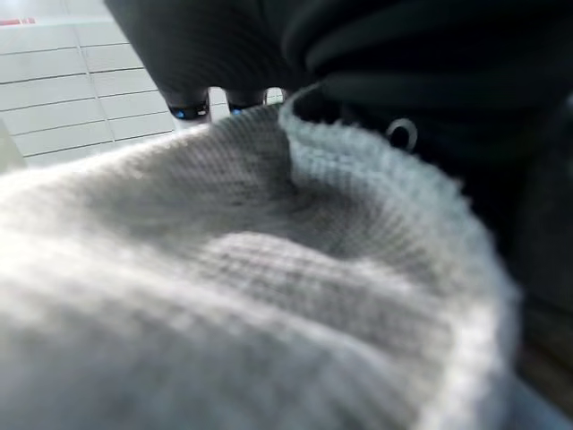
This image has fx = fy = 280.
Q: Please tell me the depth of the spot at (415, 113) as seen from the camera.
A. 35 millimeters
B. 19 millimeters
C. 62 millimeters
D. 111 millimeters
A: C. 62 millimeters
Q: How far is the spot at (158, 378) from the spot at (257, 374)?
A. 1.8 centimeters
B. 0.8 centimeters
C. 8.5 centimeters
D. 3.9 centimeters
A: A. 1.8 centimeters
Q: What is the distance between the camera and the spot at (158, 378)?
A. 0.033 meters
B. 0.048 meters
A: B. 0.048 meters
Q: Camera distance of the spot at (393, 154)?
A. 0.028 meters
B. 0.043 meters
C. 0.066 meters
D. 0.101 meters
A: C. 0.066 meters
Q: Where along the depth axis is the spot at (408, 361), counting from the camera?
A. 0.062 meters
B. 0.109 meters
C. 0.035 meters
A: A. 0.062 meters
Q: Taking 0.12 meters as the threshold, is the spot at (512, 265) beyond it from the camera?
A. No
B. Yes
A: A. No
